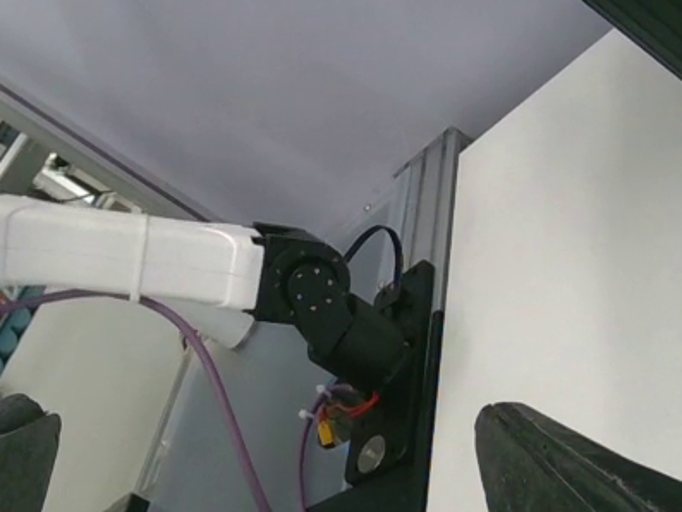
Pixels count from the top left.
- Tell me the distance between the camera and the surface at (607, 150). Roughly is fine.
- It's roughly 55 centimetres from the lens.
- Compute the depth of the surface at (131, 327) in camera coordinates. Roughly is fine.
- About 306 centimetres from the camera.
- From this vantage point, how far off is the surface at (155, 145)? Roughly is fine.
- Approximately 86 centimetres.
